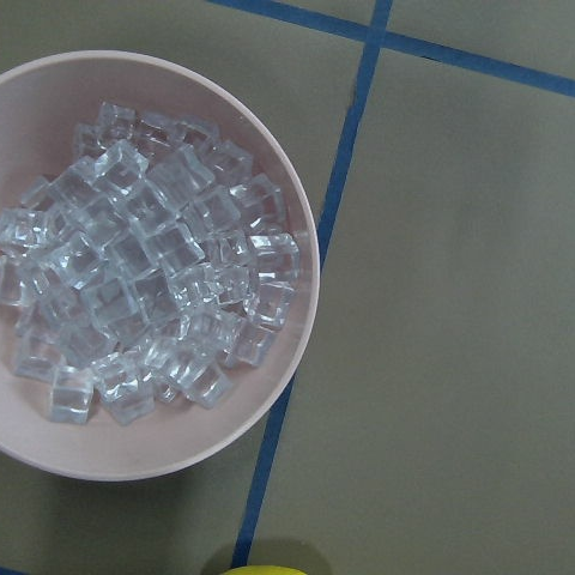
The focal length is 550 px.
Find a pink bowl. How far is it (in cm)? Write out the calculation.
Pixel: (6, 134)
Opposite edges: (122, 53), (122, 479)
Span in the image = 479 - 53 = 426 px
Real span ~ 20.0 cm
Distance = focal length * real span / span in the image = 550 * 20.0 / 426 = 25.8 cm
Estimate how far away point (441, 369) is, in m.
0.359
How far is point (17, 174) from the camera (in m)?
0.308
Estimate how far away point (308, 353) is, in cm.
35.8
